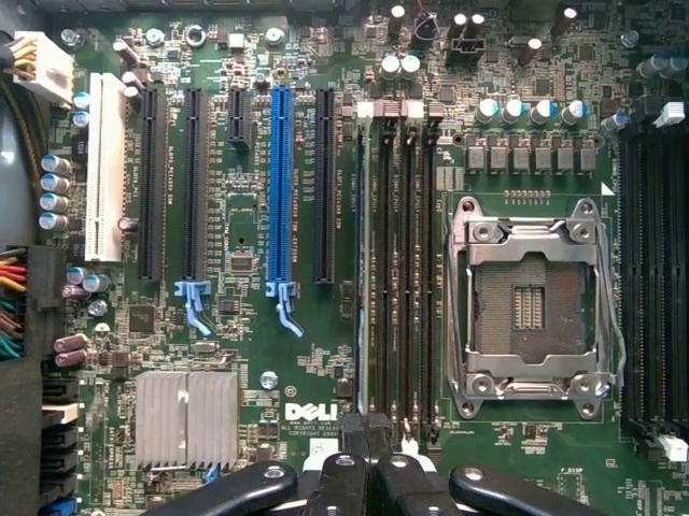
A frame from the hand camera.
Distance of the spot at [641, 56] from the lens? Roughly is fine. Use a full sentence.
The estimated depth of the spot at [641, 56] from the camera is 20 cm.
Depth to the spot at [151, 23], please. Roughly is fine. Use a full sentence.
The picture puts the spot at [151, 23] at a depth of 21 cm.
Less than 8 cm from the camera: is that where the spot at [394, 225] is? Return a boolean.
false
Camera-to-spot at [564, 69] range? Roughly is fine. Use a full sentence.
As far as I can tell, the spot at [564, 69] is 20 cm from the camera.
How far are the spot at [641, 56] and the spot at [151, 23] from each other? Roughly is fine. Use a full sentence.
distance from the spot at [641, 56] to the spot at [151, 23] is roughly 24 cm
